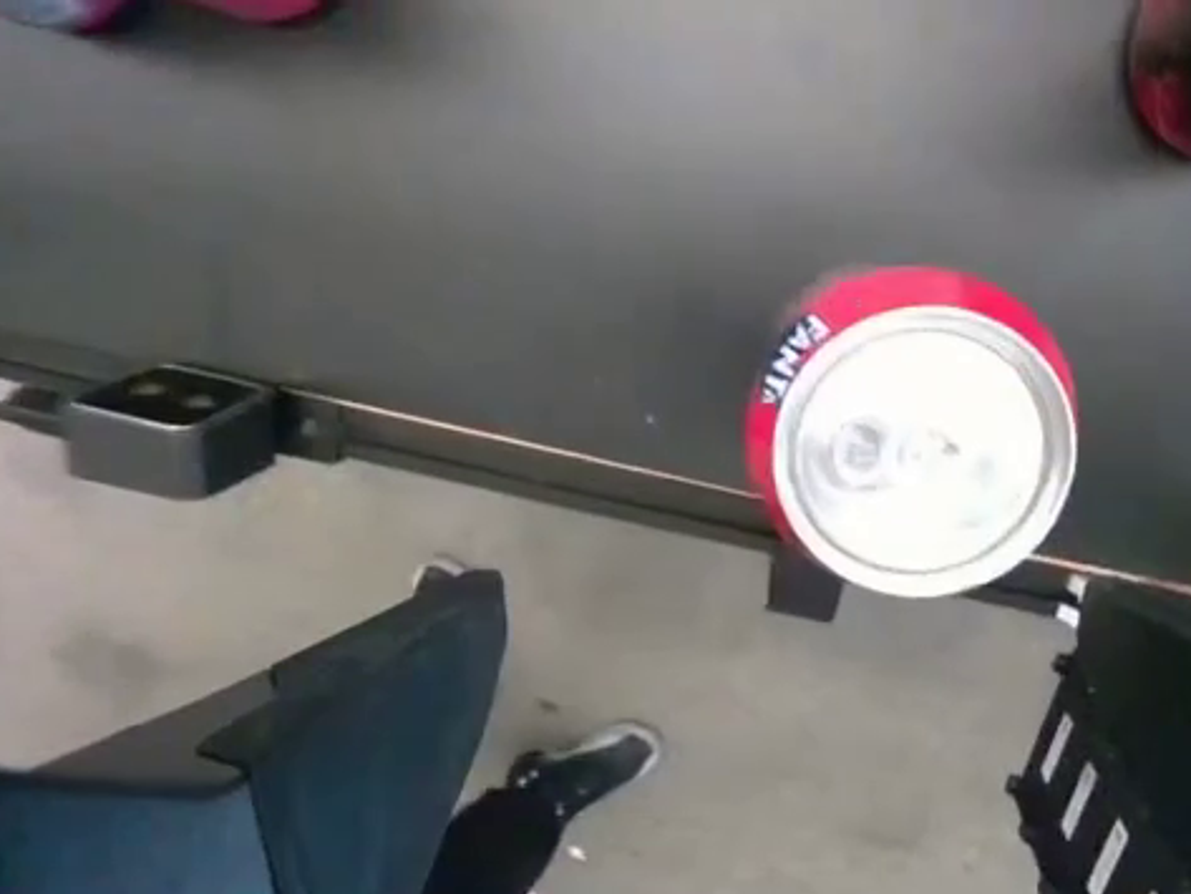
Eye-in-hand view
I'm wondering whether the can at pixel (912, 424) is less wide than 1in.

Nope.

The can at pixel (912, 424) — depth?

Its depth is about 6.0in.

